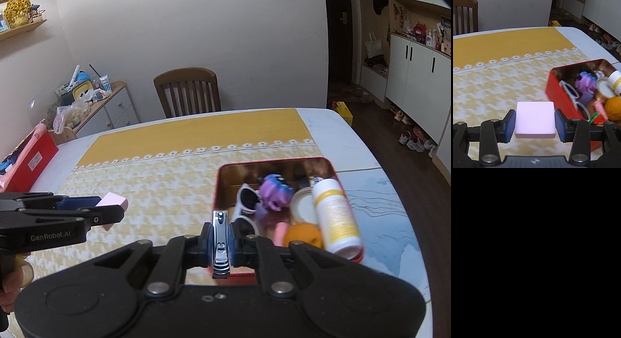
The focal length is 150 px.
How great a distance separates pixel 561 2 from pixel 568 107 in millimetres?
3125

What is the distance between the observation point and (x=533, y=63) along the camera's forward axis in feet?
1.415

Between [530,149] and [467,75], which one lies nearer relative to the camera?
[530,149]

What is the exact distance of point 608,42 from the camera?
2044mm

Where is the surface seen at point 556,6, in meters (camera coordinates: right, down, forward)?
(0.420, -1.621, 2.945)

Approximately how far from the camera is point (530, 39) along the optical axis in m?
0.521

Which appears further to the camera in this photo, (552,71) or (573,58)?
(573,58)

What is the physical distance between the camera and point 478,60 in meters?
0.411

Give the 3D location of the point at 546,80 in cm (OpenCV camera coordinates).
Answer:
(2.3, -1.0, 39.2)

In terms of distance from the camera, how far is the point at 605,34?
2231 millimetres

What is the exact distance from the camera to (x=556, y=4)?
2938 mm

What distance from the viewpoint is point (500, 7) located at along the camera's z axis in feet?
3.617

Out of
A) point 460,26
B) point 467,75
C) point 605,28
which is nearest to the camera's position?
point 467,75

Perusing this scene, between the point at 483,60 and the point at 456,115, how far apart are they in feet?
0.610

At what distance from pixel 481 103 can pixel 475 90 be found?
0.128 feet

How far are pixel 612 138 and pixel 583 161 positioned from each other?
2.6cm

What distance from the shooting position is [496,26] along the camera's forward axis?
47.56 inches

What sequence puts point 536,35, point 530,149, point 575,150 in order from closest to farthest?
point 575,150, point 530,149, point 536,35

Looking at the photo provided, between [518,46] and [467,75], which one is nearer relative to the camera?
[467,75]

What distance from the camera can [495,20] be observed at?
116.3cm

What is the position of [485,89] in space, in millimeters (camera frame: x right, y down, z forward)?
(-119, 14, 344)

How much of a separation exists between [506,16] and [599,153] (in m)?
1.212

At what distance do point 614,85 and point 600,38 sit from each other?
2.008 metres
